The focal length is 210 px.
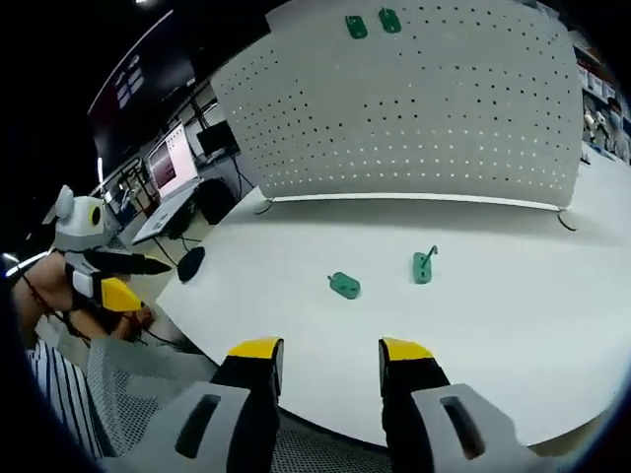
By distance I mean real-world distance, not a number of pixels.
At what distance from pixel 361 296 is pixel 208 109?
5530mm

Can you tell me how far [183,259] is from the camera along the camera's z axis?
1.334 feet

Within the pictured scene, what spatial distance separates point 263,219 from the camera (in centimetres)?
47.6

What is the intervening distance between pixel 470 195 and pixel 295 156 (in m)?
0.347

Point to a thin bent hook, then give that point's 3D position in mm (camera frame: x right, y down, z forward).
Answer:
[424,263], at (116, 26, 233)

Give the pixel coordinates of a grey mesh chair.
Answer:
[127, 395]

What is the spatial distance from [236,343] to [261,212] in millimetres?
338

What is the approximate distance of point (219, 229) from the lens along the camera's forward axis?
1.735 ft

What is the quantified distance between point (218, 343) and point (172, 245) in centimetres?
340.2

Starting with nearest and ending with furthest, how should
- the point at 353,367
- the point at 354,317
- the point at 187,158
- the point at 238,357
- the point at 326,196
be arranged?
the point at 238,357
the point at 353,367
the point at 354,317
the point at 326,196
the point at 187,158

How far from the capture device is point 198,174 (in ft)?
1.917

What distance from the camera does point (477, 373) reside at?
0.129 meters

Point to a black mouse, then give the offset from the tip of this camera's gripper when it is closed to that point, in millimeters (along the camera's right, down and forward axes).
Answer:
(189, 262), offset (-327, -9, 272)

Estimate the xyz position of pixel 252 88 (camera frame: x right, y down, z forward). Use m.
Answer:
(-0.148, -0.304, 0.309)

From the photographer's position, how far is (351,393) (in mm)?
161

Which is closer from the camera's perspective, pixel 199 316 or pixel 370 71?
pixel 370 71

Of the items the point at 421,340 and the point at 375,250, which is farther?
the point at 375,250

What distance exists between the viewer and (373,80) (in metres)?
0.237

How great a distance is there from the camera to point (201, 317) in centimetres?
29.2

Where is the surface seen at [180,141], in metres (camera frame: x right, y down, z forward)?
(-0.510, -0.349, 0.526)

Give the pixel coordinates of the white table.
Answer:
(512, 324)

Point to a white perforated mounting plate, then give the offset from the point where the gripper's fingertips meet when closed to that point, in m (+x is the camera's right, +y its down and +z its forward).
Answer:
[423,109], offset (0.130, -0.252, 0.113)
